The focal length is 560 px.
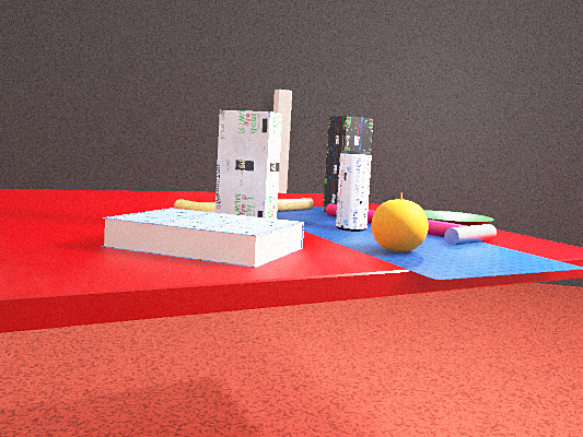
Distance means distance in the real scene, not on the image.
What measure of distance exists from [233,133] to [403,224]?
0.977 ft

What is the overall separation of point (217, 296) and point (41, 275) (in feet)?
0.543

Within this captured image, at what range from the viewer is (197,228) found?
0.652 m

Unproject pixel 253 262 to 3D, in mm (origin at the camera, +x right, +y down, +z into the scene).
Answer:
(-42, 49, 631)

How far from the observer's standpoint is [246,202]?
85.0 cm

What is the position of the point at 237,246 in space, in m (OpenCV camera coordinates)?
(-0.059, 0.031, 0.636)

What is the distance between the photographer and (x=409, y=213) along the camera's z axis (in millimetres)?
730

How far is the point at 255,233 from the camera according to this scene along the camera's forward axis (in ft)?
2.100

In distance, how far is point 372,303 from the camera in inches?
110.03

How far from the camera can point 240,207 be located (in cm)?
85.6

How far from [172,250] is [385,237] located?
27.2 cm

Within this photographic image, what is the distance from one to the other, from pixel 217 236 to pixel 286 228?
0.097 m

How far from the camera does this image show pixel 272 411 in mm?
1640

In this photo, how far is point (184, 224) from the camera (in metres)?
0.679

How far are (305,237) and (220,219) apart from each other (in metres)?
0.159

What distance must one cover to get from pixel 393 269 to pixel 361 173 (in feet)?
0.979

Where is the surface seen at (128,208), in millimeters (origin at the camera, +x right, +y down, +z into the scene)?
(-308, -21, 1093)

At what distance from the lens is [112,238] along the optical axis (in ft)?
2.302
